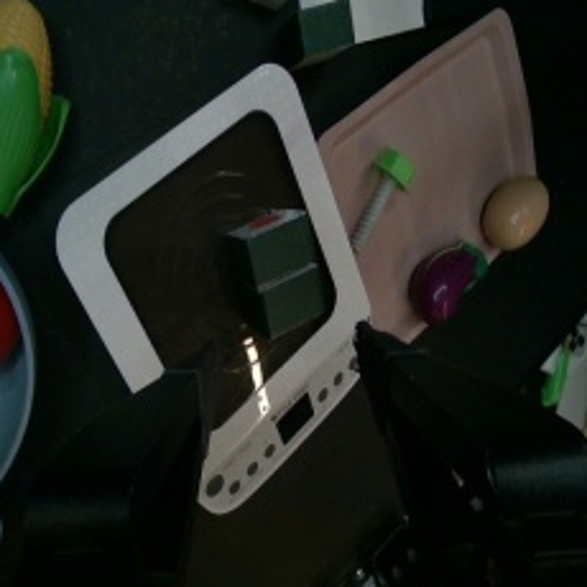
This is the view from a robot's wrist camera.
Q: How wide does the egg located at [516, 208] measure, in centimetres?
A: 5.3 centimetres
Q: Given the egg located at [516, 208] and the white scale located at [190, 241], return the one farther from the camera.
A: the egg
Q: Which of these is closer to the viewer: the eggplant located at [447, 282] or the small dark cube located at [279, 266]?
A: the small dark cube
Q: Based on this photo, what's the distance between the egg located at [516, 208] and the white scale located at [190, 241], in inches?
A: 10.6 inches
